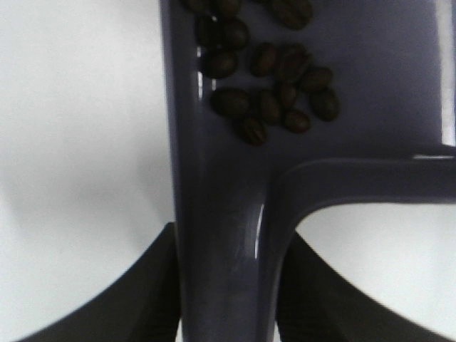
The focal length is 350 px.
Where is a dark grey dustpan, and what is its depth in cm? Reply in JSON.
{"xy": [244, 196], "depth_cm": 11.8}
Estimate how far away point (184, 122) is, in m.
0.110
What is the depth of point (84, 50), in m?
0.109
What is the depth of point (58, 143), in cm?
12.1
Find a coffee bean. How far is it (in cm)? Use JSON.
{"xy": [295, 13], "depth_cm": 10.0}
